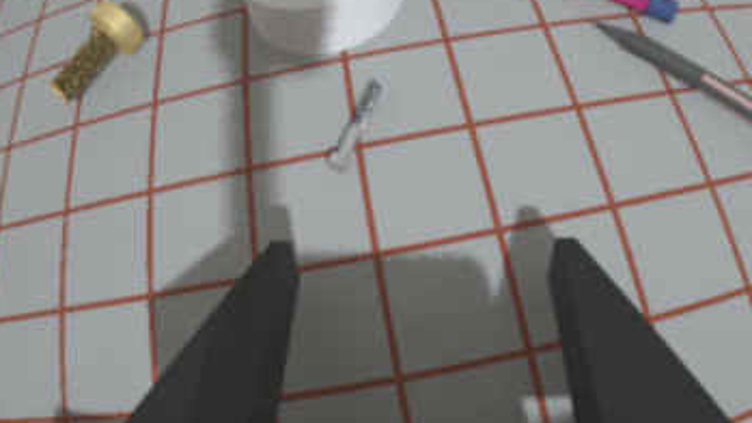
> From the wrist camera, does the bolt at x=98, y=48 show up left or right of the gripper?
Left!
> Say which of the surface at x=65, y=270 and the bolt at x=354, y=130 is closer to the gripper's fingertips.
The bolt at x=354, y=130 is the closer one.
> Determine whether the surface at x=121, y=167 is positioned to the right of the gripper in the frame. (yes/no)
No
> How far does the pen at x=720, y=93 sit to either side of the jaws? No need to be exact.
Around 10 cm right.
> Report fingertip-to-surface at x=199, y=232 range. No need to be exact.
7 cm, roughly.
